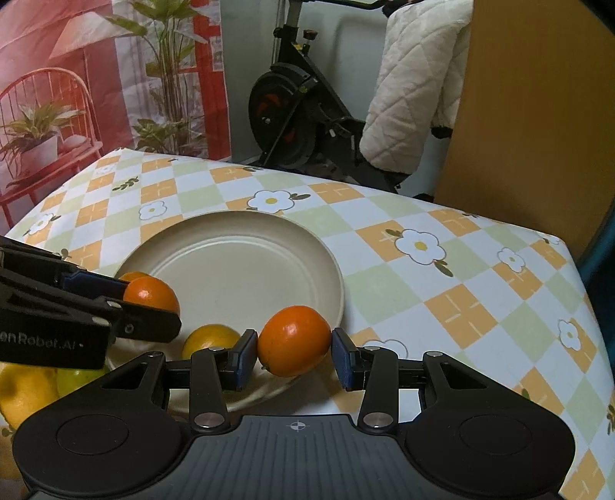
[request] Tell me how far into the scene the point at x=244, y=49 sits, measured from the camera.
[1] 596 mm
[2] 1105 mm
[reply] [2] 1105 mm
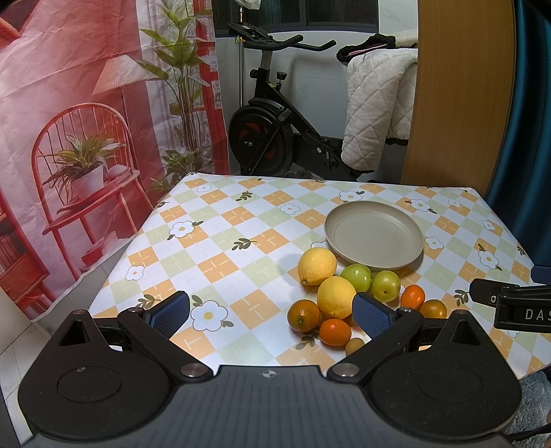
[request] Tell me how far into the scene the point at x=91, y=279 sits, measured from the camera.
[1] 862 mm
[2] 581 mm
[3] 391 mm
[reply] [1] 862 mm
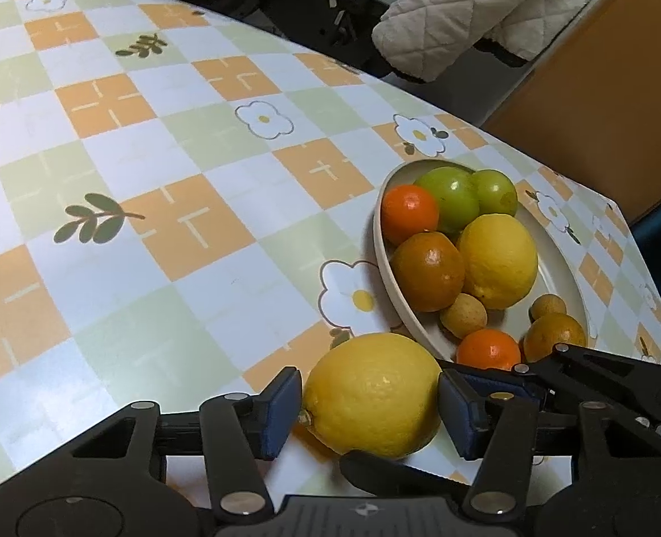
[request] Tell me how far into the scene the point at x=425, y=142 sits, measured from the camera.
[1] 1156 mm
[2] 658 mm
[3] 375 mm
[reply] [3] 375 mm
